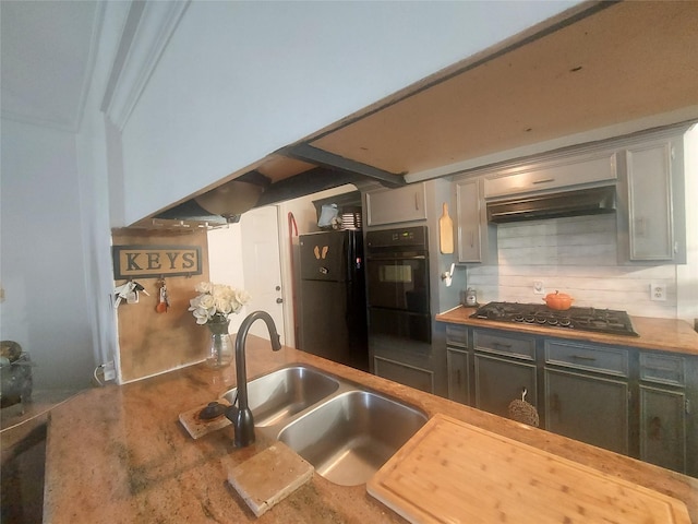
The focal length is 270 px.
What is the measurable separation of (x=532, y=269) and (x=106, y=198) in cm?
268

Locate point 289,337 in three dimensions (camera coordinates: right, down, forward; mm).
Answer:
(-699, 892, 3137)

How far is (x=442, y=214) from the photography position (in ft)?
6.63

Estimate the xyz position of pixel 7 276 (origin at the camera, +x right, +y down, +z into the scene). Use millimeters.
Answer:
(-2113, 91, 1647)

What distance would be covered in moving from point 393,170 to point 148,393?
1.34 m

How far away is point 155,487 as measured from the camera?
653 millimetres

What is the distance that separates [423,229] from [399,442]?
1.44m

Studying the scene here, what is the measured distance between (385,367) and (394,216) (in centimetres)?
129

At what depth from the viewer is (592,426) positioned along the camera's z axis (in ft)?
4.81

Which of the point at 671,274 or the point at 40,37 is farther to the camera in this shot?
the point at 671,274

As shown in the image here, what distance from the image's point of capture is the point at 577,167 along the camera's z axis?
162 cm

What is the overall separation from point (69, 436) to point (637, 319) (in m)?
2.88

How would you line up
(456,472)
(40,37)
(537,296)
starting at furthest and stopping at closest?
(537,296) > (40,37) > (456,472)

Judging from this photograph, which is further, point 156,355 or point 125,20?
point 156,355

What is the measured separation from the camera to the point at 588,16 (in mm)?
241

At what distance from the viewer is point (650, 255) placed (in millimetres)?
1480

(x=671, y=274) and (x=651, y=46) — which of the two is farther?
(x=671, y=274)

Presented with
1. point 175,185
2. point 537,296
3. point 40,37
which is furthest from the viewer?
point 537,296

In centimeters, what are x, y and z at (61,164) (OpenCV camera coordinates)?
(-199, -68, 185)

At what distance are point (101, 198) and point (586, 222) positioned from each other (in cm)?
287

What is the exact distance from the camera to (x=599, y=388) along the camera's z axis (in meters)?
1.44

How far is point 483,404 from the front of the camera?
71.6 inches

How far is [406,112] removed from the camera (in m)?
0.43
